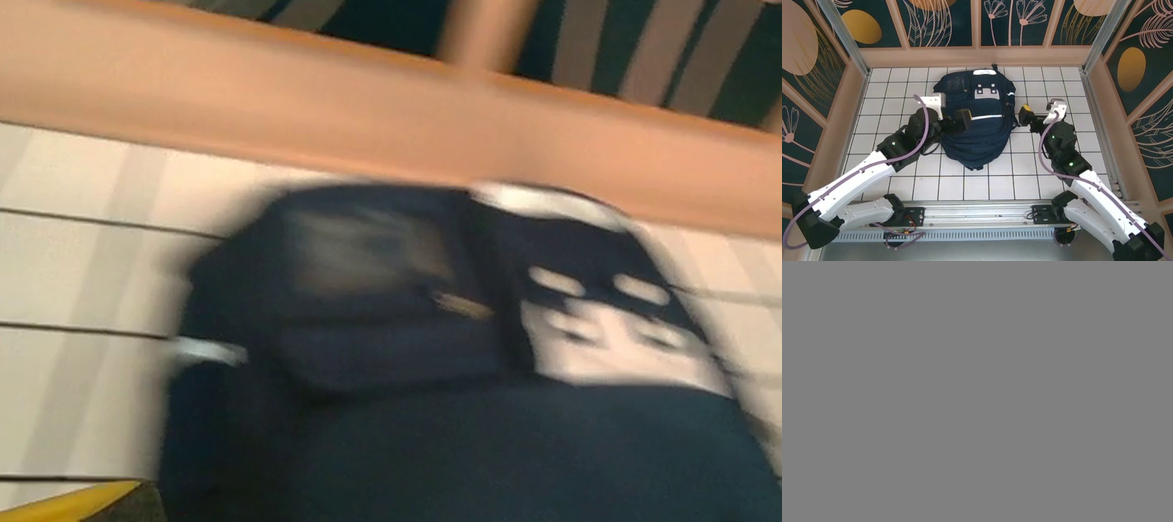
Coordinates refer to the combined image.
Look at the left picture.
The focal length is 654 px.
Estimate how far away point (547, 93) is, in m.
0.589
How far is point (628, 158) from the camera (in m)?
0.653
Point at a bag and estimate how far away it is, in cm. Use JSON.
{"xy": [509, 460], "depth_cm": 28.7}
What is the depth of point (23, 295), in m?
0.411
